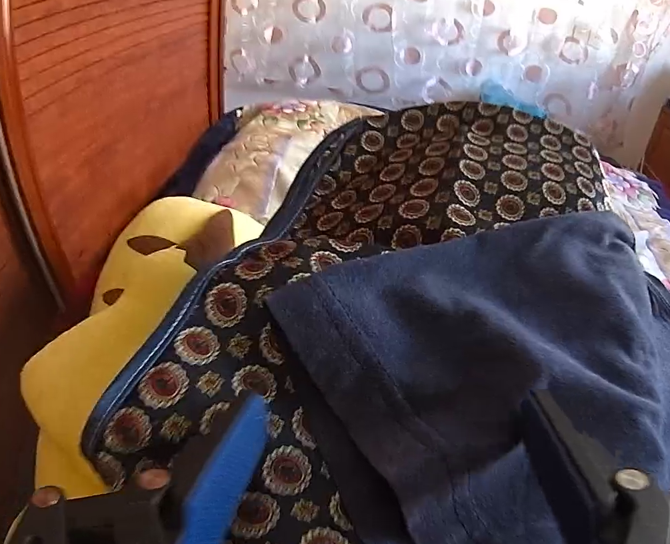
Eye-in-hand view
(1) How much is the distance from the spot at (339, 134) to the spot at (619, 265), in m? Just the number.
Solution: 0.185
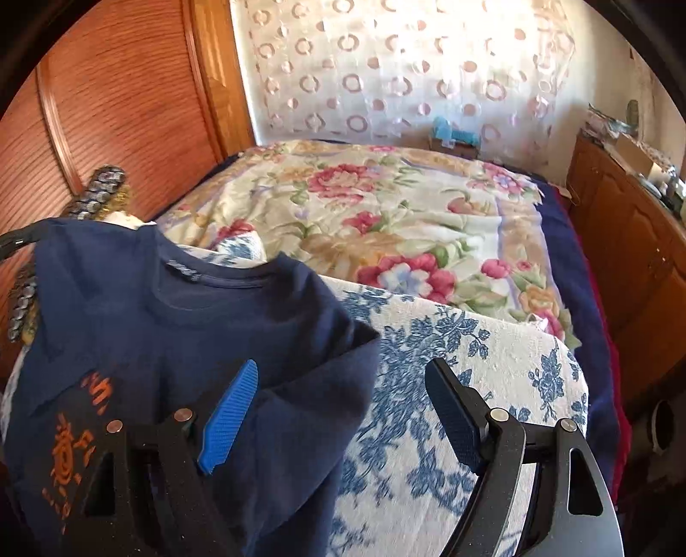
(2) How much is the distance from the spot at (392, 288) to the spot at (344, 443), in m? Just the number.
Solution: 0.422
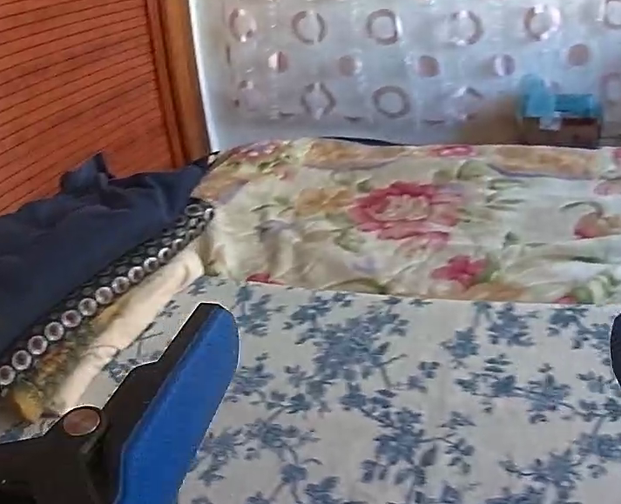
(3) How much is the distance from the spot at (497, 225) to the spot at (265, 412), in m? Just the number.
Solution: 0.851
